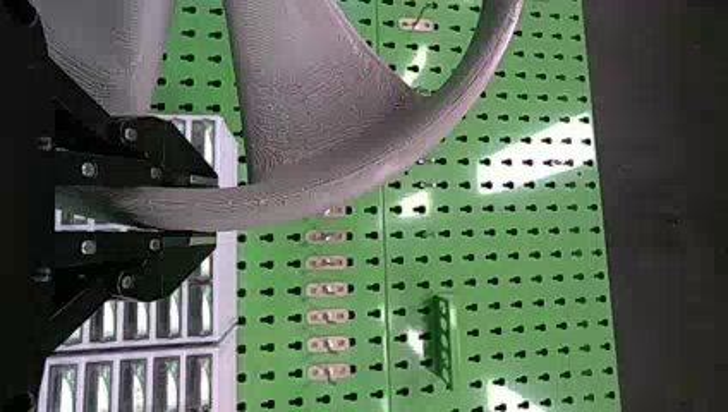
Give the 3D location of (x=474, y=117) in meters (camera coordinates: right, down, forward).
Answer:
(0.231, -0.195, 0.784)

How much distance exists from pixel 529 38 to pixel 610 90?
0.28 m

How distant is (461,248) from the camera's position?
745 millimetres

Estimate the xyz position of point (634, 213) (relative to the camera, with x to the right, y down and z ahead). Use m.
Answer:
(0.654, 0.010, 0.893)

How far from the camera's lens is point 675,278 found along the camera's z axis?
89.5 centimetres

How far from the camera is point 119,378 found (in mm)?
484

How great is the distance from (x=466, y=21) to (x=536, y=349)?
27.87 inches

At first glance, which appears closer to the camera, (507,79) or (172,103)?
(172,103)

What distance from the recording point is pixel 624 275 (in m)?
0.87

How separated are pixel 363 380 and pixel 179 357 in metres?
0.33

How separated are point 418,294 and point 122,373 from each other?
487 mm

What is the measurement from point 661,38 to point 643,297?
678 millimetres

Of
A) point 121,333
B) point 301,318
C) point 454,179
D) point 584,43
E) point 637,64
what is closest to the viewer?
point 121,333

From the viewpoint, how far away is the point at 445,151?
763 mm

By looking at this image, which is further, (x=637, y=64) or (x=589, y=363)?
(x=637, y=64)

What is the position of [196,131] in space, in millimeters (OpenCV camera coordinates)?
(-249, -115, 543)

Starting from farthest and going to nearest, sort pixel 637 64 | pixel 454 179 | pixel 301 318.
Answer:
pixel 637 64
pixel 454 179
pixel 301 318

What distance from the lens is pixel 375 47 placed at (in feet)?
2.51

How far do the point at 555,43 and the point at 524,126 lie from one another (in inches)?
8.55

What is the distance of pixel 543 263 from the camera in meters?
0.77

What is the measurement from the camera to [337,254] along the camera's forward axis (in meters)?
0.70

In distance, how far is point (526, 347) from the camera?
74.2 centimetres
